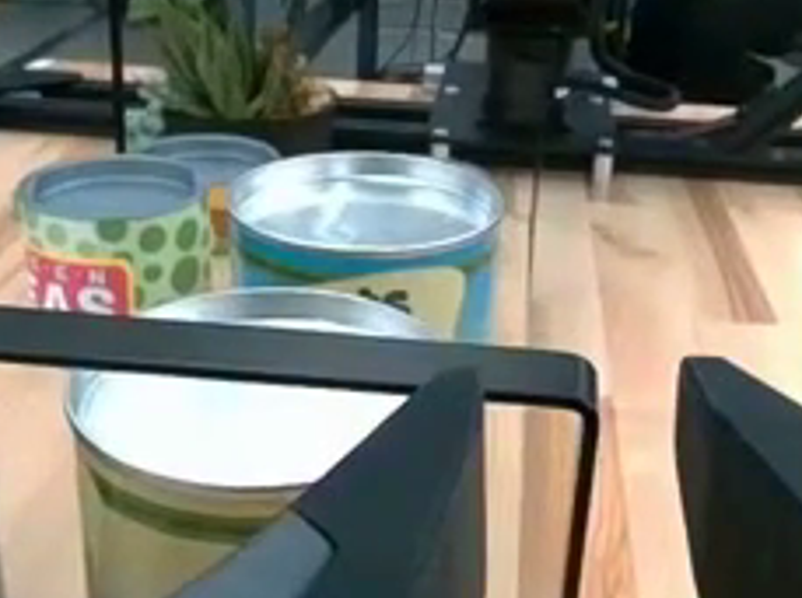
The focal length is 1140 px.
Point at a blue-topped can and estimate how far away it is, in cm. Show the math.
Position in the image: (372, 225)
Opposite edges: (235, 226), (496, 255)
Span in the image = √((496 - 235)² + (255 - 226)²) = 263 px
Real span ≈ 6.2 cm
Distance from the camera = focal length × real span / span in the image = 1140 × 6.2 / 263 = 26.9 cm
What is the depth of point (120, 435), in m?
0.18
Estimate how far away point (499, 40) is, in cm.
74.4
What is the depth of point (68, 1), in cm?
441.2
